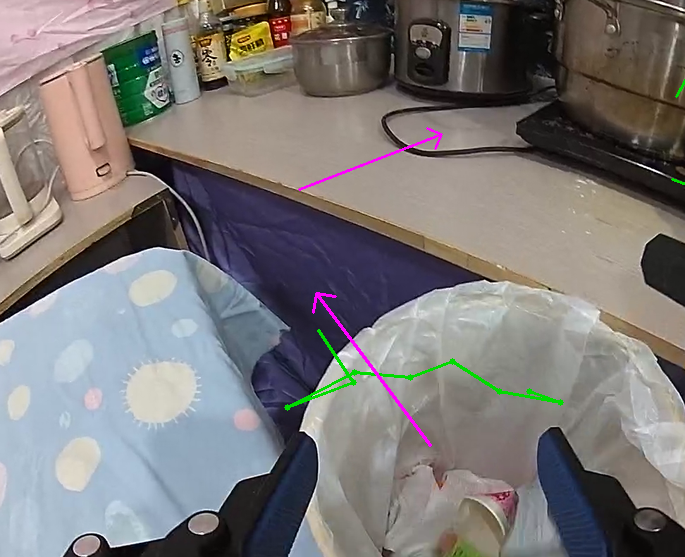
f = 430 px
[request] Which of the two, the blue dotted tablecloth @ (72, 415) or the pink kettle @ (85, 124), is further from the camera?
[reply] the pink kettle
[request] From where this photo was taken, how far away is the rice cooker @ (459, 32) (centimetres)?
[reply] 54.8 centimetres
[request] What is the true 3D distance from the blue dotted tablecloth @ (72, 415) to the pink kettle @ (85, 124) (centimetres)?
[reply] 53.6 centimetres
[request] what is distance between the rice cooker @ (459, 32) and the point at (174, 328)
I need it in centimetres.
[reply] 53.9 centimetres
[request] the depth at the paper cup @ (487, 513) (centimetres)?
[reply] 32.1 centimetres
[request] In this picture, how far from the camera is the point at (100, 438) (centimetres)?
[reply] 27.8 centimetres
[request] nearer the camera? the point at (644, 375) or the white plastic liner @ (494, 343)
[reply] the point at (644, 375)
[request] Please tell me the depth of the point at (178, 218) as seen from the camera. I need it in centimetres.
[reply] 70.4 centimetres
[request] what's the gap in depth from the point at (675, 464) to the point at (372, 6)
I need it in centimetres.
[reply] 78.0 centimetres
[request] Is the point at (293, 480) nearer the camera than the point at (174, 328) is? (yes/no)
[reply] yes
